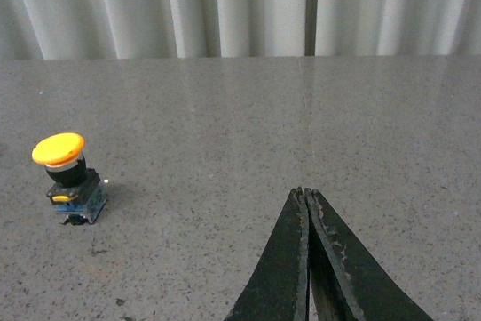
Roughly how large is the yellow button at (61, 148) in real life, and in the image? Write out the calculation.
Physical size ~ 3.7 cm
Edges: (34, 148), (82, 148)
Size in pixels = 82 - 34 = 48 px
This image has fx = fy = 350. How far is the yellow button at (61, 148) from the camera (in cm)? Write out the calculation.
Distance from the camera = focal length * physical size / size in pixels = 350 * 3.7 / 48 = 27.0 cm
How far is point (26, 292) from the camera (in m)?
0.26
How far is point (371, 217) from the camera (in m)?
0.32
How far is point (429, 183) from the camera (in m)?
0.36
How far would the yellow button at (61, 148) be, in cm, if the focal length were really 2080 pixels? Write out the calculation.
Distance from the camera = focal length * physical size / size in pixels = 2080 * 3.7 / 48 = 160.3 cm
